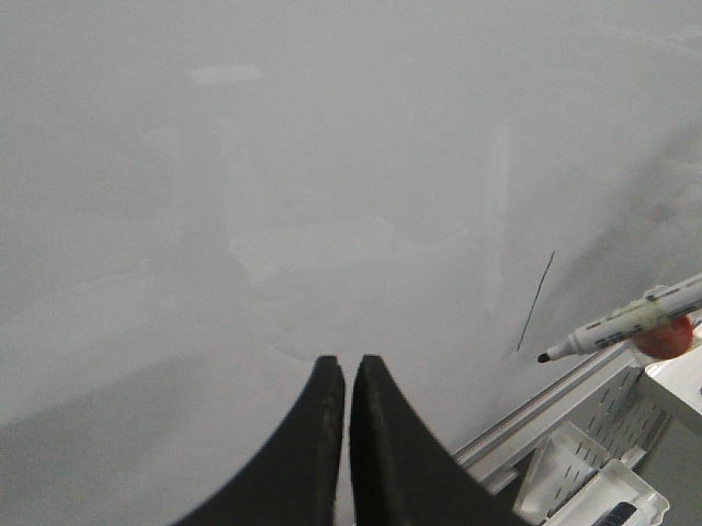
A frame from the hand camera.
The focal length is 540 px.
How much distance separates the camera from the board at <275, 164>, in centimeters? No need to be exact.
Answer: Roughly 15 centimeters from the viewpoint.
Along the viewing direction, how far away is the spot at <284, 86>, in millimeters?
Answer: Looks like 140 millimeters.
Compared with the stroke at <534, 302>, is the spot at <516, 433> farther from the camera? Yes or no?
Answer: Yes.
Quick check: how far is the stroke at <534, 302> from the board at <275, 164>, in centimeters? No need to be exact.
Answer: 21 centimeters or so.
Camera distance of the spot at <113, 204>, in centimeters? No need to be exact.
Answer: Roughly 13 centimeters from the viewpoint.
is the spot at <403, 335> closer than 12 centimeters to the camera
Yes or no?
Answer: No.
